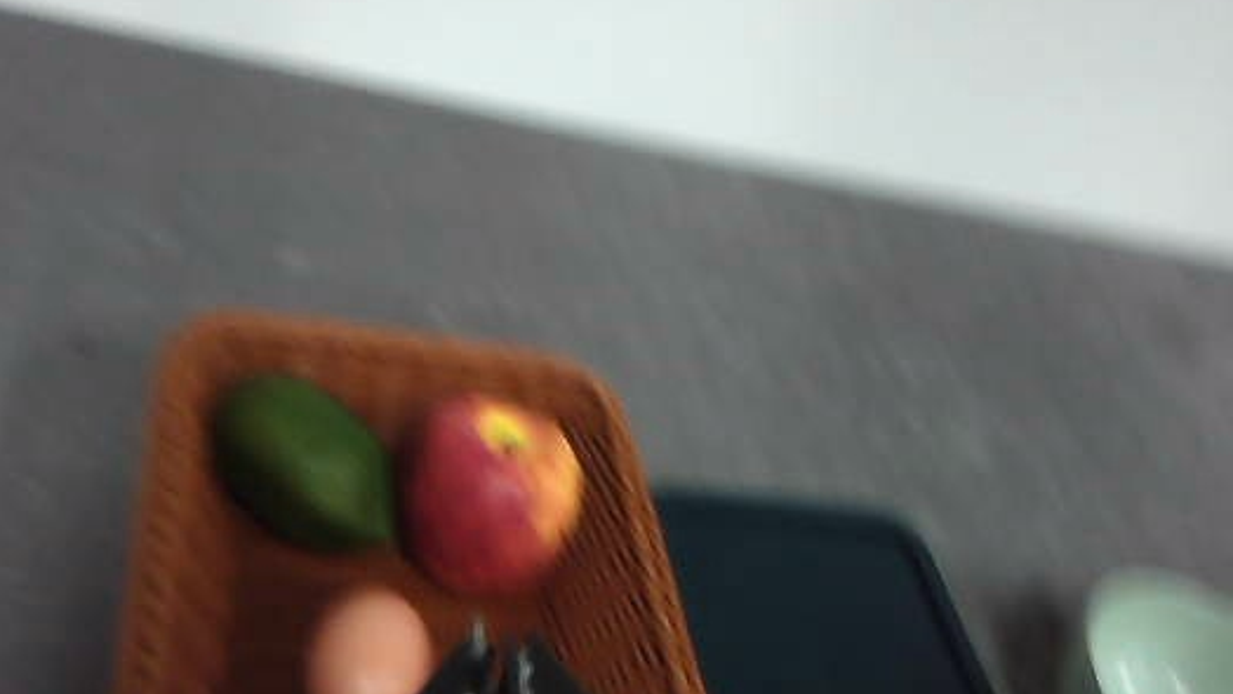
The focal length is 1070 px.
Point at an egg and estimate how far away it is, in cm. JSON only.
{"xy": [368, 650], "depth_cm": 37.1}
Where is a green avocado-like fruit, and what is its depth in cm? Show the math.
Pixel: (304, 464)
Opposite edges: (217, 468), (389, 459)
Span in pixels = √((389 - 217)² + (468 - 459)²) = 172 px
Physical span ≈ 6.7 cm
Depth = focal length × physical span / span in pixels = 1070 × 6.7 / 172 = 41.7 cm
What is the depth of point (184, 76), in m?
0.658
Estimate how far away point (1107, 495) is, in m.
0.662
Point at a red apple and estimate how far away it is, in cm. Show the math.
Pixel: (492, 481)
Opposite edges: (492, 398), (492, 594)
Span in pixels = 594 - 398 = 196 px
Physical span ≈ 7.9 cm
Depth = focal length × physical span / span in pixels = 1070 × 7.9 / 196 = 43.1 cm
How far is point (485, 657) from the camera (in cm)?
12.0
